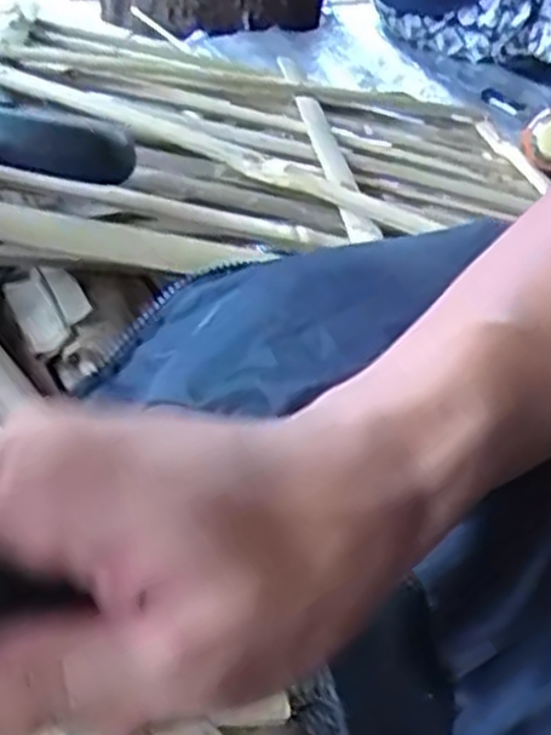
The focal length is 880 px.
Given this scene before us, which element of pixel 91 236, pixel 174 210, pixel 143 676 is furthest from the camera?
pixel 174 210

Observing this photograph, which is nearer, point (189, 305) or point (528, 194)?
point (189, 305)

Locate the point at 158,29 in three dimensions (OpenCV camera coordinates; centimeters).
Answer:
(-15.1, -43.9, 123.9)

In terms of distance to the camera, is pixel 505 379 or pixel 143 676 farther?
pixel 505 379

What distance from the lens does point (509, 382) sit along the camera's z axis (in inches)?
9.30

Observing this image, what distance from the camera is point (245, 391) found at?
13.17 inches

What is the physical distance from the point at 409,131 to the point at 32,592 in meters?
0.770

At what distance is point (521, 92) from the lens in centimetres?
117.1

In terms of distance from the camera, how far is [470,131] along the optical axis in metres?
0.920

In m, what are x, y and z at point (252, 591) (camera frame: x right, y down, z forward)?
(-0.005, 0.045, 0.172)

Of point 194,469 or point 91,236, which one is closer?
point 194,469

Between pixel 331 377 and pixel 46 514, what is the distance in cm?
17.4

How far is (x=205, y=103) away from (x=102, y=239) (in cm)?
29.1

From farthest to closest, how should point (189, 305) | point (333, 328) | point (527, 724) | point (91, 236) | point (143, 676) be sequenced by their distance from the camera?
1. point (91, 236)
2. point (189, 305)
3. point (333, 328)
4. point (527, 724)
5. point (143, 676)

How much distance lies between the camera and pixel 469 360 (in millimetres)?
235

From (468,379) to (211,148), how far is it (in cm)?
44.3

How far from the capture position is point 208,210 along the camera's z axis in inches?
22.52

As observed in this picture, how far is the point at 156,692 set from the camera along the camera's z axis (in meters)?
0.167

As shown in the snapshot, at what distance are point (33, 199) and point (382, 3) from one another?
92.2 cm

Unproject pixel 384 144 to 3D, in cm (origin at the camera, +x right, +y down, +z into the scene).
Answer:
(10.0, -19.9, 82.4)

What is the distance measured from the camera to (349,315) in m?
0.345

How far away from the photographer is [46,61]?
697 mm

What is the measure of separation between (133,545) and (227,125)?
0.576 meters
